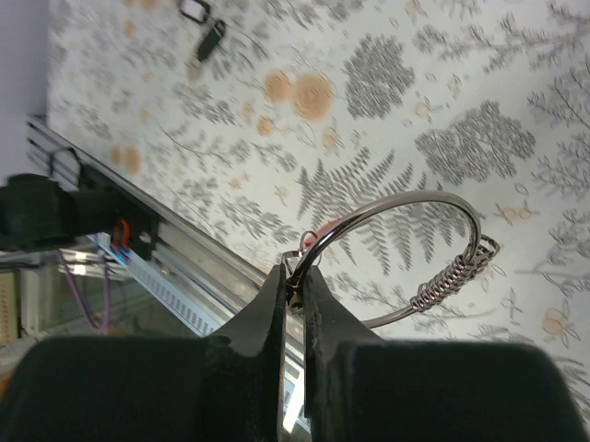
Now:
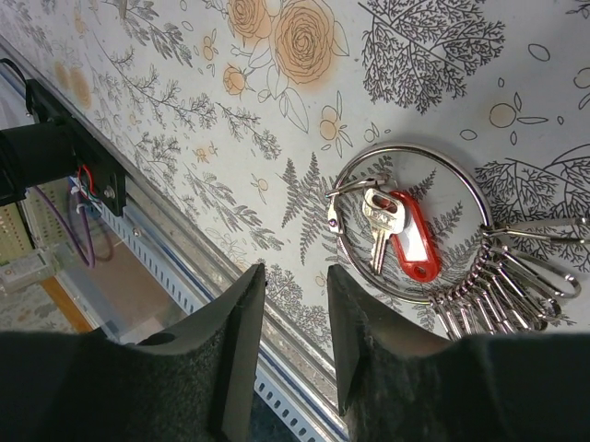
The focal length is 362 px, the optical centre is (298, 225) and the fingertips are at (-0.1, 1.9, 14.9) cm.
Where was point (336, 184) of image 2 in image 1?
[335, 175]
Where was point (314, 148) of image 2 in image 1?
[320, 155]
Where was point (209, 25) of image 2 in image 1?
[249, 96]
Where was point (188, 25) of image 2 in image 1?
[234, 99]
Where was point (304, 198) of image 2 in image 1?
[314, 191]
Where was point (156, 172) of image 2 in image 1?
[192, 210]
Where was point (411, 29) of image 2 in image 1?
[369, 76]
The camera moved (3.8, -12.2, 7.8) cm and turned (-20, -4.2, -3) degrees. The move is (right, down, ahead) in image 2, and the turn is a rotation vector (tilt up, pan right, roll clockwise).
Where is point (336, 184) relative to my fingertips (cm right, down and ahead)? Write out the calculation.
Same point in image 1: (335, 175)
Lens distortion: small
Corrected for the turn = (335, 175) rotated by (20, 4.2, 3) degrees = (375, 35)
Shift in y = 35 - 184 = -149 px
Pixels from centre = 35 - 225 = -190 px
Depth = (focal length · move down - pixels from centre · move ahead) / shift = (362 · (-12.2) - (-190) · 7.8) / (-149) = (-4416.4 - (-1482)) / (-149) = -2934.4 / (-149) = 19.7 cm
Right of the camera = (x - centre x) · depth / focal length = (336 - 298) · 19.7 / 362 = 2.1 cm
Down from the camera = (y - centre y) · depth / focal length = (184 - 225) · 19.7 / 362 = -2.2 cm
From the fingertips = (right, down, depth) - fingertips = (2.1, -2.2, 19.7) - (-0.1, 1.9, 14.9) = (2.2, -4.1, 4.8) cm
Would the fingertips close on that exact spot? no
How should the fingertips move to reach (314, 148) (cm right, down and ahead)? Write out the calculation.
Same point in image 1: (320, 155)
Lens distortion: small
Corrected for the turn = (320, 155) rotated by (20, 4.2, 3) degrees = (360, 9)
Shift in y = 9 - 148 = -139 px
Pixels from centre = 9 - 225 = -216 px
Depth = (focal length · move down - pixels from centre · move ahead) / shift = (362 · (-12.2) - (-216) · 7.8) / (-139) = (-4416.4 - (-1684.8)) / (-139) = -2731.6 / (-139) = 19.7 cm
Right of the camera = (x - centre x) · depth / focal length = (314 - 298) · 19.7 / 362 = 0.9 cm
Down from the camera = (y - centre y) · depth / focal length = (148 - 225) · 19.7 / 362 = -4.2 cm
From the fingertips = (right, down, depth) - fingertips = (0.9, -4.2, 19.7) - (-0.1, 1.9, 14.9) = (1.0, -6.1, 4.8) cm
Would the fingertips close on that exact spot? no
